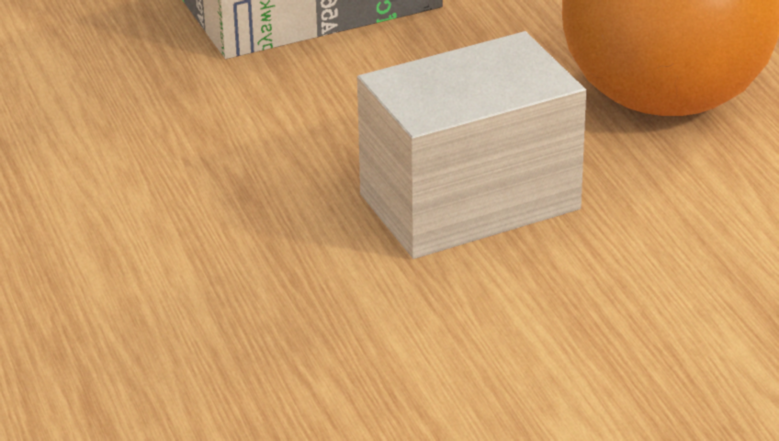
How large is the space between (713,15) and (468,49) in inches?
3.55

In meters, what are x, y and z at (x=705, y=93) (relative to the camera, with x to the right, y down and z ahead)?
(0.117, -0.047, 0.811)

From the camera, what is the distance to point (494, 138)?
0.757 metres

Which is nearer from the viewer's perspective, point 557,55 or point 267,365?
point 267,365

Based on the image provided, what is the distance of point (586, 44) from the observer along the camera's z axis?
81.5 cm

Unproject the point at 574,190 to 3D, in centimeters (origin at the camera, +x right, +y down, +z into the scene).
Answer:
(6.7, -1.1, 78.7)

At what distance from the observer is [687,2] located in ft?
2.598

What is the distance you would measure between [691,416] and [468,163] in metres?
0.122

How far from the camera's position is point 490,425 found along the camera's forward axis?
2.293ft

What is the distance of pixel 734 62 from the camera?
2.639 ft

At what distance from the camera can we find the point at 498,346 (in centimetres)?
73.1

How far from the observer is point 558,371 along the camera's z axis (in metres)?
0.720

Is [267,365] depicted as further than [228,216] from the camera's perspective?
No

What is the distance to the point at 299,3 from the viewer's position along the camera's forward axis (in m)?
0.881

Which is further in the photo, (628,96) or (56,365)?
(628,96)

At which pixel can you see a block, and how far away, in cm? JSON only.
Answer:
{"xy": [470, 142], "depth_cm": 75.3}

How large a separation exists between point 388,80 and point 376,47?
0.120 metres

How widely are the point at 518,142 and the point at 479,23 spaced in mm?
149
